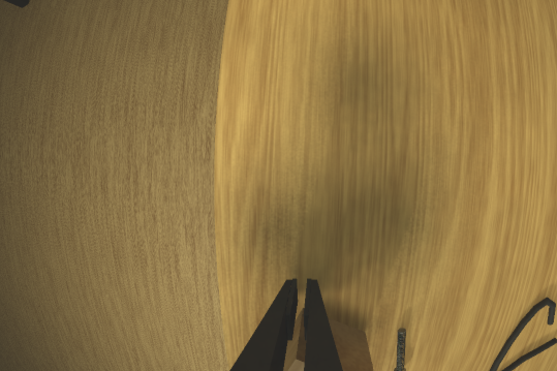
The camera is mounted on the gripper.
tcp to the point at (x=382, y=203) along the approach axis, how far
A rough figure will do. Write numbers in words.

Five millimetres.

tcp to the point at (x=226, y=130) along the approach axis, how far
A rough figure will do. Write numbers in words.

Six millimetres.

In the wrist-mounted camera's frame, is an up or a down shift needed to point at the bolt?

Down.

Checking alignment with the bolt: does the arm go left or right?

Right.

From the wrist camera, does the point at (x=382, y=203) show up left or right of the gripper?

Right.

